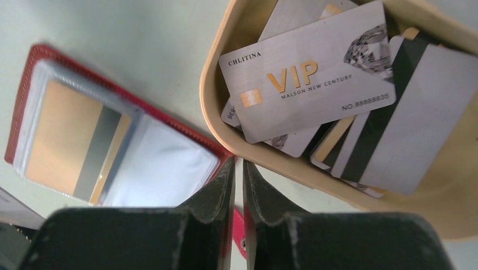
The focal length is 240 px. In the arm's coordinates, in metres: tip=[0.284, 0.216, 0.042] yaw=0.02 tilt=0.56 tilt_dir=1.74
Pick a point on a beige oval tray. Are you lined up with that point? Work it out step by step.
Beige oval tray: pixel (443, 201)
Going straight down, the gripper lands at: (239, 160)
Error right in the image ≈ 0.138 m
Error up in the image ≈ -0.031 m
Image right, in the arm's axes = (cos(yaw), sin(yaw)) = (cos(0.02), sin(0.02)) = (1.000, 0.020)
Image up, in the arm's axes = (-sin(yaw), cos(yaw)) = (-0.020, 1.000)
Move = error right * image right + error up * image up = 0.138 * (1.000, 0.020) + (-0.031) * (-0.020, 1.000) = (0.139, -0.028) m
Goal = tip + move = (0.284, 0.216) + (0.139, -0.028) = (0.423, 0.188) m
Distance to move = sqrt(0.139^2 + (-0.028)^2) = 0.142 m
Lined up (within 0.02 m)? 0.142 >= 0.02, so no
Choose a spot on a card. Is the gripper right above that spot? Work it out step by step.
Card: pixel (326, 94)
Going straight down, the gripper lands at: (239, 160)
Error right in the image ≈ 0.049 m
Error up in the image ≈ 0.042 m
Image right, in the arm's axes = (cos(yaw), sin(yaw)) = (cos(0.02), sin(0.02)) = (1.000, 0.020)
Image up, in the arm's axes = (-sin(yaw), cos(yaw)) = (-0.020, 1.000)
Move = error right * image right + error up * image up = 0.049 * (1.000, 0.020) + 0.042 * (-0.020, 1.000) = (0.048, 0.043) m
Goal = tip + move = (0.284, 0.216) + (0.048, 0.043) = (0.332, 0.259) m
Distance to move = sqrt(0.048^2 + 0.043^2) = 0.064 m
Lined up (within 0.02 m)? 0.064 >= 0.02, so no
